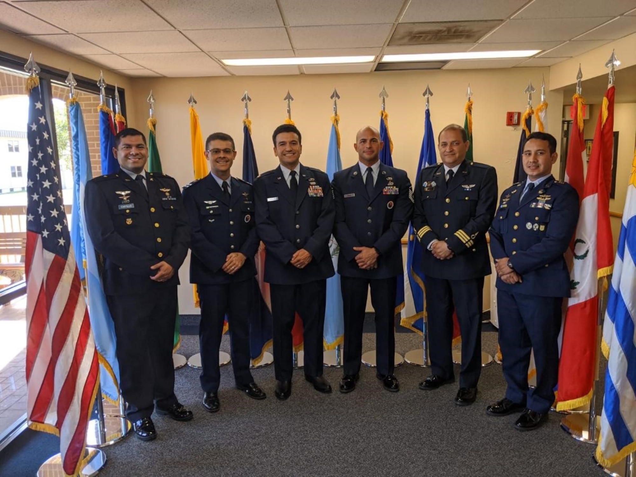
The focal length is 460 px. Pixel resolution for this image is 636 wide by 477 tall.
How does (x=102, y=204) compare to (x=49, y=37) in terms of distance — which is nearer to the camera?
(x=102, y=204)

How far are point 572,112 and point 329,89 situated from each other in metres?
2.48

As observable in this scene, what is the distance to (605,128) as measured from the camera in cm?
254

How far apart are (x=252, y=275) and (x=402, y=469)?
4.72 feet

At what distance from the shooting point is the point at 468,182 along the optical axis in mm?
2922

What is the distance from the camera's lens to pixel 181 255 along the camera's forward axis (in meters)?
2.68

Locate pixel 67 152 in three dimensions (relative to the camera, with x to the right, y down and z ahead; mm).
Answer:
(-2184, -746, 4031)

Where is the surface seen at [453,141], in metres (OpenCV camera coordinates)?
(0.85, -0.61, 2.90)

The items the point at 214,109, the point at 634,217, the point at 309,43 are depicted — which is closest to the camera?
the point at 634,217

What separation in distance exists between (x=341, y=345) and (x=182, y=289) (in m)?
2.11

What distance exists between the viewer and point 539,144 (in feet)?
8.41

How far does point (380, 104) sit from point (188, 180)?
7.10 ft

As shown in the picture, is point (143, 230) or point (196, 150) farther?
point (196, 150)

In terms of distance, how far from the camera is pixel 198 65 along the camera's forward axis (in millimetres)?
4152

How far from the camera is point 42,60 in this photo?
335 cm

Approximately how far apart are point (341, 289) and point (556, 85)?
3.14 meters

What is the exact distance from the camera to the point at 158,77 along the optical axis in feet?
15.4

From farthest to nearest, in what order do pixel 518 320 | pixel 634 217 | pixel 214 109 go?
1. pixel 214 109
2. pixel 518 320
3. pixel 634 217

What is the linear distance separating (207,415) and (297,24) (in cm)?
260

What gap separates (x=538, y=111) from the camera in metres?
3.26

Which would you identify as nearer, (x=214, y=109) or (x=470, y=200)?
(x=470, y=200)

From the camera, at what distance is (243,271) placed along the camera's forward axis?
117 inches

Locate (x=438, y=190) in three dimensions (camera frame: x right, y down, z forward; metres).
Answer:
(0.78, -0.31, 2.99)
